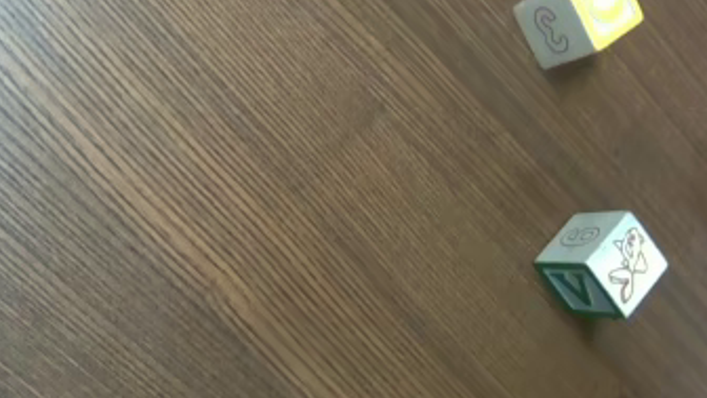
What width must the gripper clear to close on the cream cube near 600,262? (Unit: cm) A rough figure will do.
4
